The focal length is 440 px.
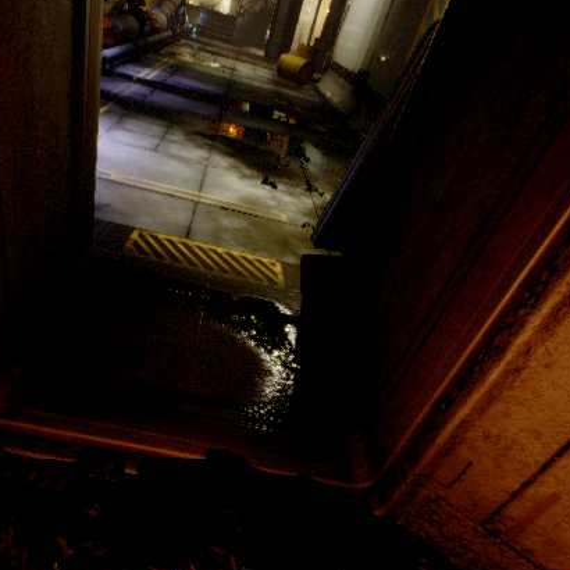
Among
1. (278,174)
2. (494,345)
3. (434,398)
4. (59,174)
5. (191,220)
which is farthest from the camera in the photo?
(278,174)

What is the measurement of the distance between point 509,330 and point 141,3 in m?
20.8

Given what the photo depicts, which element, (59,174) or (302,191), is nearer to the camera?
(59,174)

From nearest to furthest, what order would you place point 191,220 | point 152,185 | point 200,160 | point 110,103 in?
1. point 191,220
2. point 152,185
3. point 200,160
4. point 110,103

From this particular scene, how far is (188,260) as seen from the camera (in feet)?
12.4

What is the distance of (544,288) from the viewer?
1.57 m

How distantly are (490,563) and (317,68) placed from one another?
24748mm

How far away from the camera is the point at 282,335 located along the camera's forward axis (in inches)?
125

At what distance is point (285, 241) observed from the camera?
4.90m

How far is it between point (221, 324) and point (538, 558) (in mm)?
2091

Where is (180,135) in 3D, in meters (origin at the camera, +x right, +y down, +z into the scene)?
(-1.75, -2.36, 7.37)

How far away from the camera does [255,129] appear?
9215 mm

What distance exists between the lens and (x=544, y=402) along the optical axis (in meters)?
1.65

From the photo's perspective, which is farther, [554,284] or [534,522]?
[534,522]

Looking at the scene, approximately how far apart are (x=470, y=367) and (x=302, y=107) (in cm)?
1259

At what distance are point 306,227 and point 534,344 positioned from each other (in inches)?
156

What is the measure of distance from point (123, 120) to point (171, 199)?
309 cm

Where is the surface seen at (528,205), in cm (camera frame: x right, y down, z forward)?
(80, -25, 168)

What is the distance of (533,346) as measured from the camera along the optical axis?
162 cm

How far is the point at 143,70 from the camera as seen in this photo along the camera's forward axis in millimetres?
11759

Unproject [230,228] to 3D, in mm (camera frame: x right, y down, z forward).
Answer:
(-613, -570, 4760)

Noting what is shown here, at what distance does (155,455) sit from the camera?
6.41 feet

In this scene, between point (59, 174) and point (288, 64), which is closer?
point (59, 174)
